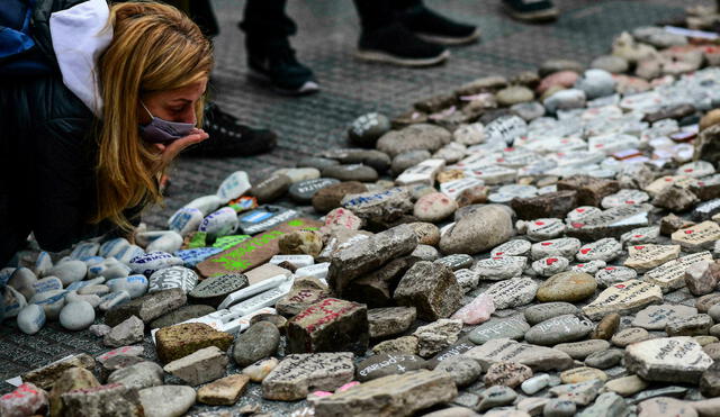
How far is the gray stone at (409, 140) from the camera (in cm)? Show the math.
Edge pixels: (376, 144), (452, 135)
Actual span ~ 29.5 cm
Span in the image = sqrt((452 - 376)**2 + (144 - 135)**2) = 77 px
Focal length ~ 980 px
Distance = focal length * actual span / span in the image = 980 * 29.5 / 77 = 375.5 cm
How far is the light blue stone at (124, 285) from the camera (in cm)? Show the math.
Edge pixels: (110, 289), (148, 281)
Actual span ~ 11.0 cm
Span in the image = sqrt((148 - 110)**2 + (289 - 281)**2) = 39 px
Distance = focal length * actual span / span in the image = 980 * 11.0 / 39 = 276.4 cm
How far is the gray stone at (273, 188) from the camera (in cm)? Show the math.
Edge pixels: (255, 197), (290, 178)
Actual span ~ 14.4 cm
Span in the image = sqrt((290 - 255)**2 + (197 - 178)**2) = 40 px
Distance = focal length * actual span / span in the image = 980 * 14.4 / 40 = 352.8 cm
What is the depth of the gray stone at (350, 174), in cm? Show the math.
Edge pixels: (323, 170), (378, 174)
Actual span ~ 20.2 cm
Span in the image = sqrt((378 - 323)**2 + (174 - 170)**2) = 55 px
Distance = focal length * actual span / span in the image = 980 * 20.2 / 55 = 359.9 cm
